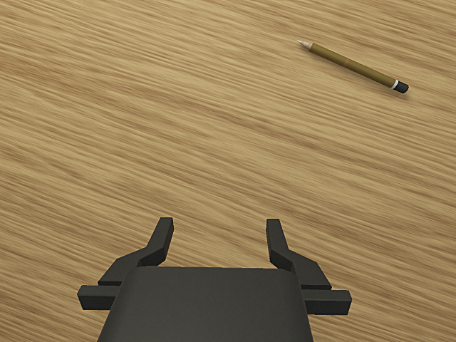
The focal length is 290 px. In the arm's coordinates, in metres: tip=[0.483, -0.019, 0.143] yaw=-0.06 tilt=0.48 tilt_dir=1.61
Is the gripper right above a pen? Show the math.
Pen: pixel (355, 66)
Spot straight below the gripper: (227, 208)
Gap right in the picture ≈ 0.104 m
Gap up in the picture ≈ 0.120 m
Picture right, in the arm's axes = (cos(yaw), sin(yaw)) = (cos(-0.06), sin(-0.06)) = (0.998, -0.060)
Picture up, in the arm's axes = (-sin(yaw), cos(yaw)) = (0.060, 0.998)
Move = gap right * picture right + gap up * picture up = 0.104 * (0.998, -0.060) + 0.120 * (0.060, 0.998) = (0.111, 0.114) m
Target = tip + move = (0.483, -0.019) + (0.111, 0.114) = (0.594, 0.095) m
Length of the move = sqrt(0.111^2 + 0.114^2) = 0.159 m
Lined up (within 0.02 m)? 0.159 >= 0.02, so no
